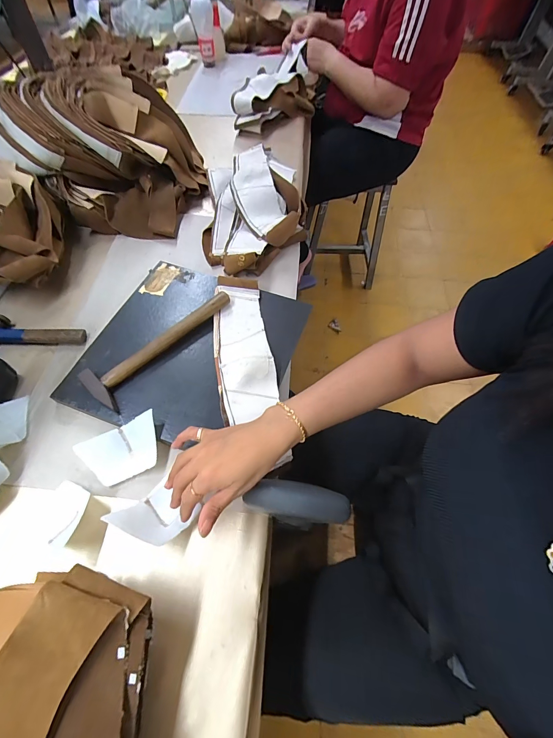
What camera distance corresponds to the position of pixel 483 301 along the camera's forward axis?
0.288 m

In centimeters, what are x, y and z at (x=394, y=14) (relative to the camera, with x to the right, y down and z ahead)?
(28.9, -87.4, 79.3)

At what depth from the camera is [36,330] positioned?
51.6cm

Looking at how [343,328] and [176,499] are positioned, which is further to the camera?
[343,328]

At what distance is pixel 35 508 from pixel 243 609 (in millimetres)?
284

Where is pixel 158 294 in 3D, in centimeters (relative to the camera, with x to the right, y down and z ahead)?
(-20.9, -13.2, 55.8)

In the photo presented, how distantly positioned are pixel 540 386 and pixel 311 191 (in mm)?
1121

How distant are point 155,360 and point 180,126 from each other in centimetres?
57.9

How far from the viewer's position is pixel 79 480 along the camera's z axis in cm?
41.5

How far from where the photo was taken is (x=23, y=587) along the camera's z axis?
0.914 feet

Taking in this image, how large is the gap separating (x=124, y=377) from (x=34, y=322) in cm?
23.2

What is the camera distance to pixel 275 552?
1.870 ft

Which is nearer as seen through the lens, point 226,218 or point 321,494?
point 321,494

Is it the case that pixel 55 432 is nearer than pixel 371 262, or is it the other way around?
pixel 55 432

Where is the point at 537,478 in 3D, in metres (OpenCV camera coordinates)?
(0.155, 0.065, 0.200)

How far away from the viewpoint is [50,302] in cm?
56.8

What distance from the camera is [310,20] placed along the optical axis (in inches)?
38.67

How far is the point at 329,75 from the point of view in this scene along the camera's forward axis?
39.62 inches

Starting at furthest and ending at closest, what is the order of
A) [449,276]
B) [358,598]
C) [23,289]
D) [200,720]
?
1. [449,276]
2. [23,289]
3. [358,598]
4. [200,720]

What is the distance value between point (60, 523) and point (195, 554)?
6.65 inches

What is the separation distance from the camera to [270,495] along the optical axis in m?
0.368

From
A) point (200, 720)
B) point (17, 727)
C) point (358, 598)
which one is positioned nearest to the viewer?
point (17, 727)

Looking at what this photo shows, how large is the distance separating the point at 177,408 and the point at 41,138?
0.548 metres
